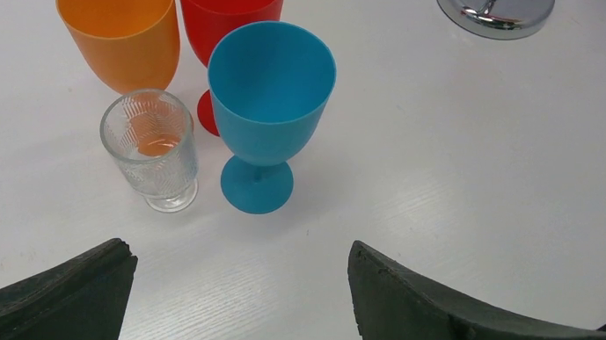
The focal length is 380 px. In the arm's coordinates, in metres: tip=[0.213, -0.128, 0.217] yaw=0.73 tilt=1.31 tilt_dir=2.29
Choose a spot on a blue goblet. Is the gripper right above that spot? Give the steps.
Blue goblet: pixel (272, 64)
Where the gripper would land: (242, 317)
Offset right in the picture ~ 0.021 m
Offset up in the picture ~ 0.165 m
Picture right, in the arm's axes = (cos(yaw), sin(yaw)) = (cos(0.73), sin(0.73)) = (0.745, 0.667)
Picture up, in the arm's axes = (-sin(yaw), cos(yaw)) = (-0.667, 0.745)
Move = offset right * picture right + offset up * picture up = 0.021 * (0.745, 0.667) + 0.165 * (-0.667, 0.745) = (-0.094, 0.137) m
New position = tip + move = (0.213, -0.128) + (-0.094, 0.137) = (0.119, 0.009) m
Length of the move = sqrt((-0.094)**2 + 0.137**2) = 0.166 m
Lined up (within 0.02 m)? 0.166 >= 0.02, so no
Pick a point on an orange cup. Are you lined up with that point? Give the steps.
Orange cup: pixel (120, 18)
Where the gripper would land: (242, 317)
Offset right in the picture ~ -0.103 m
Offset up in the picture ~ 0.215 m
Picture right, in the arm's axes = (cos(yaw), sin(yaw)) = (cos(0.73), sin(0.73)) = (0.745, 0.667)
Picture up, in the arm's axes = (-sin(yaw), cos(yaw)) = (-0.667, 0.745)
Move = offset right * picture right + offset up * picture up = -0.103 * (0.745, 0.667) + 0.215 * (-0.667, 0.745) = (-0.220, 0.091) m
New position = tip + move = (0.213, -0.128) + (-0.220, 0.091) = (-0.007, -0.037) m
Length of the move = sqrt((-0.220)**2 + 0.091**2) = 0.238 m
Lined up (within 0.02 m)? 0.238 >= 0.02, so no
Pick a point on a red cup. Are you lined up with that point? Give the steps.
Red cup: pixel (210, 25)
Where the gripper would land: (242, 317)
Offset right in the picture ~ -0.025 m
Offset up in the picture ~ 0.182 m
Picture right, in the arm's axes = (cos(yaw), sin(yaw)) = (cos(0.73), sin(0.73)) = (0.745, 0.667)
Picture up, in the arm's axes = (-sin(yaw), cos(yaw)) = (-0.667, 0.745)
Move = offset right * picture right + offset up * picture up = -0.025 * (0.745, 0.667) + 0.182 * (-0.667, 0.745) = (-0.140, 0.119) m
New position = tip + move = (0.213, -0.128) + (-0.140, 0.119) = (0.073, -0.009) m
Length of the move = sqrt((-0.140)**2 + 0.119**2) = 0.184 m
Lined up (within 0.02 m)? 0.184 >= 0.02, so no
